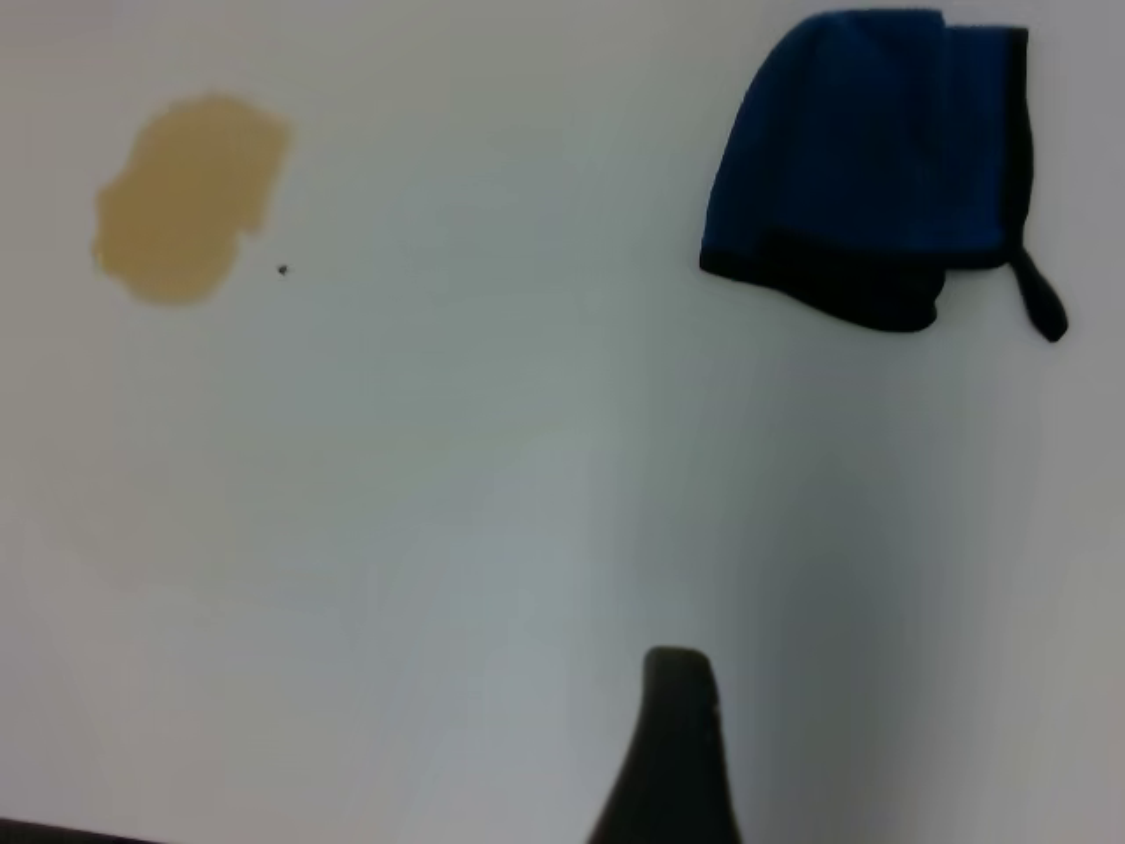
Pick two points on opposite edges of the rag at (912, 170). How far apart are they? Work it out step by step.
True span ≈ 13.0 cm
Endpoints: (723, 159), (1032, 178)
Apparent span = √((1032 − 723)² + (178 − 159)²) = 310 px
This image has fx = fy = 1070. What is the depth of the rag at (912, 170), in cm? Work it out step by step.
Depth = focal length × true span / apparent span = 1070 × 13.0 / 310 = 44.9 cm
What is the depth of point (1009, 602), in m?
0.438
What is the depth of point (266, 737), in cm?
45.1
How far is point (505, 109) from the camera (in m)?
0.478
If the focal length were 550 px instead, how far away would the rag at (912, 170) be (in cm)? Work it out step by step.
Depth = focal length × true span / apparent span = 550 × 13.0 / 310 = 23.1 cm
